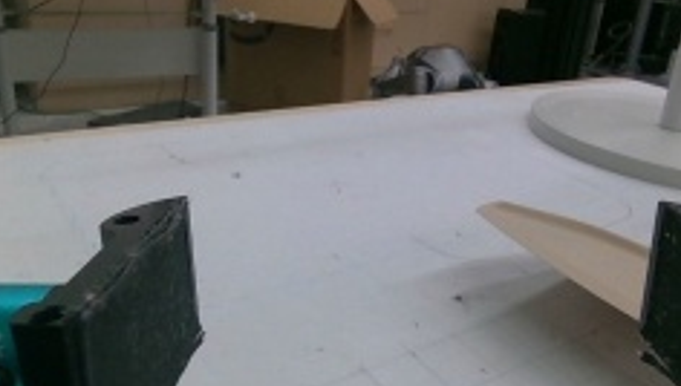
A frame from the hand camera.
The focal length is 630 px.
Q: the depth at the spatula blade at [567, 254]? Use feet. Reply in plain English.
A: Estimated at 0.8 feet.
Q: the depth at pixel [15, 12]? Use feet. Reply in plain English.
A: Estimated at 7.2 feet.
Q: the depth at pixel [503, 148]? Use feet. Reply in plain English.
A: Estimated at 1.4 feet.
